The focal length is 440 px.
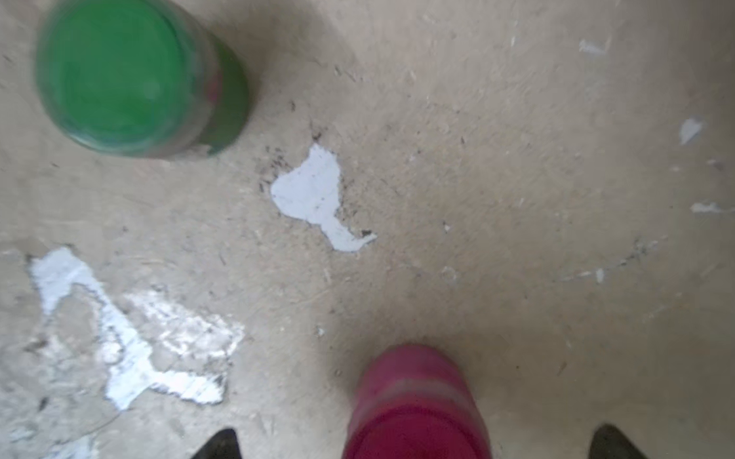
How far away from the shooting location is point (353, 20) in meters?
0.123

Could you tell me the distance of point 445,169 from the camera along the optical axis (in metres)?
0.125

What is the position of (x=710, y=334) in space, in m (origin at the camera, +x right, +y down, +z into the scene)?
(0.103, 0.029, 0.124)

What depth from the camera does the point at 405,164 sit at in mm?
126

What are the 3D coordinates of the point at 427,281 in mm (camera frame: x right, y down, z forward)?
(18, 14, 128)

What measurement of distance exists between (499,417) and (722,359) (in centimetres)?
6.9

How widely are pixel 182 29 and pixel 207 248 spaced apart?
58 millimetres

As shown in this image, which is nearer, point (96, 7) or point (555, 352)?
point (96, 7)

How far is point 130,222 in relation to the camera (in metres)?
0.132

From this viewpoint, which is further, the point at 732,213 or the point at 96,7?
the point at 732,213

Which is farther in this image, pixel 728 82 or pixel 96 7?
pixel 728 82

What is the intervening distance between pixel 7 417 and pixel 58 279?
0.039 metres

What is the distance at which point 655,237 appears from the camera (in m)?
0.122

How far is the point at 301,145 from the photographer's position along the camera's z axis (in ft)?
0.416

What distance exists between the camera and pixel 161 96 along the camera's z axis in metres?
0.093

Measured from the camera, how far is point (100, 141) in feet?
0.312

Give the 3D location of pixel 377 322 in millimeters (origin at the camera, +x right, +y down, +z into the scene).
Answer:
(4, 25, 130)

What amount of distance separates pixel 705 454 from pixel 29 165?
0.211 metres

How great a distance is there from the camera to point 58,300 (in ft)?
0.441

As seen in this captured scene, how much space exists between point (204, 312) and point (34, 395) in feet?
0.170
